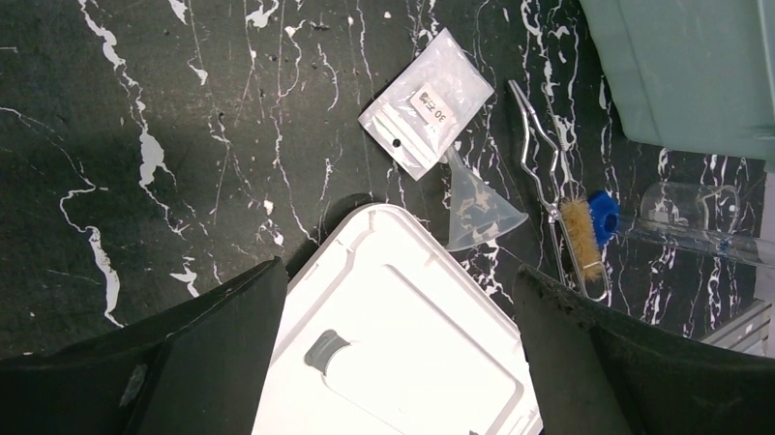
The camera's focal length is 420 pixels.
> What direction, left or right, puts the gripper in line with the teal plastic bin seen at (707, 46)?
Right.
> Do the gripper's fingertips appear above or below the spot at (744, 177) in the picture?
Below.
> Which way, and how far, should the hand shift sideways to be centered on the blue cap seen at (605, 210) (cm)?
19.8 cm to the right.
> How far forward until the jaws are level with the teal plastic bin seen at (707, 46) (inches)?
Approx. 8.1 in.
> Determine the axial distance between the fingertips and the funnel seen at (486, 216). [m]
Approx. 0.139 m.
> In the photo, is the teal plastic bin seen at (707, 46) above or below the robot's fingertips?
Above.
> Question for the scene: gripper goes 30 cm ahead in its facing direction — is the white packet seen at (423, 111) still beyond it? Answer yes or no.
No.
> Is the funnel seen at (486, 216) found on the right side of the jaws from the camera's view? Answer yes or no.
Yes.
